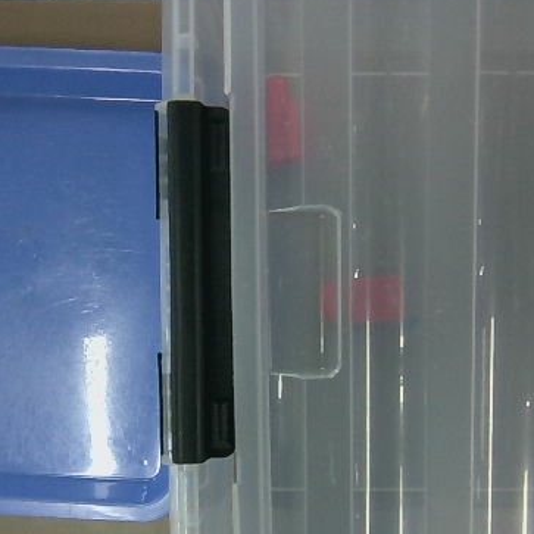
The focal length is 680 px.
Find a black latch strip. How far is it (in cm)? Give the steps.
Position in the image: (199, 158)
Endpoints: (198, 103), (202, 460)
Apparent size = √((202 − 198)² + (460 − 103)²) = 357 px
Actual size ≈ 17.4 cm
Depth = focal length × actual size / apparent size = 680 × 17.4 / 357 = 33.1 cm
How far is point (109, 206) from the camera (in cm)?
50.2
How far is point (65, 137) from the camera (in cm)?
49.7
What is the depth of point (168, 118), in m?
0.327
